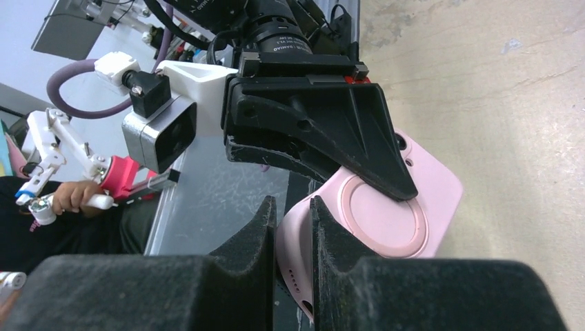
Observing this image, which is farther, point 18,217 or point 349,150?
point 18,217

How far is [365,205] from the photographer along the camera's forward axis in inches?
6.97

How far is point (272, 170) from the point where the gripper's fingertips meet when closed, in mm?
336

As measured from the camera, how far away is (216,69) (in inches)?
7.24

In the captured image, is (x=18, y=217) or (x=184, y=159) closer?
(x=184, y=159)

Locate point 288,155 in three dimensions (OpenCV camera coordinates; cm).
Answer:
(-0.7, -1.0, 20.3)

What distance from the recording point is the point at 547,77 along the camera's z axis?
0.262 metres

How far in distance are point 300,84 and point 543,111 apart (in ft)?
0.728

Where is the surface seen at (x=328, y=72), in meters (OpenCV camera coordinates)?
(0.020, -0.065, 0.198)

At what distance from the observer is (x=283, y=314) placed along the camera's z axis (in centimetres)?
36.0

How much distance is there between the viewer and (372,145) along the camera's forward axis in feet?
0.622

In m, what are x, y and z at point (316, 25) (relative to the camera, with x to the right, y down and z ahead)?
(0.023, -0.187, 0.385)

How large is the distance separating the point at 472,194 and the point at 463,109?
0.093 metres

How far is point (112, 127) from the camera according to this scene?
2.438 m

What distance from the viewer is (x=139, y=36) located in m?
2.612

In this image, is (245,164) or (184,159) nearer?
(245,164)

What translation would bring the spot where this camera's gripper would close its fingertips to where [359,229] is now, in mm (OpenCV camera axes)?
(36, 18, 18)

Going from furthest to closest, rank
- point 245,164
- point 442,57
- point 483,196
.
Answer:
1. point 245,164
2. point 442,57
3. point 483,196

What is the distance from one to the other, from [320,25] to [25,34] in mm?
2771

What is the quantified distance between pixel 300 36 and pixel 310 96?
6.3 cm

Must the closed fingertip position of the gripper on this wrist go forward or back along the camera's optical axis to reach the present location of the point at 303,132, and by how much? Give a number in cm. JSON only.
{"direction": "forward", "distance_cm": 3.1}

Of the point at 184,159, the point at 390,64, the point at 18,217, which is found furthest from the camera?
the point at 18,217

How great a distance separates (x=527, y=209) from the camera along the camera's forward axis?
9.36 inches

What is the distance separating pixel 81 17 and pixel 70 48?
15.0cm

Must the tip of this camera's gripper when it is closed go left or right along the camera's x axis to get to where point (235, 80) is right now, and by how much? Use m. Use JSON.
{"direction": "left", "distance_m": 0.034}

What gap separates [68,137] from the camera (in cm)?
83.6

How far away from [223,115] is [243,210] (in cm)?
31.3
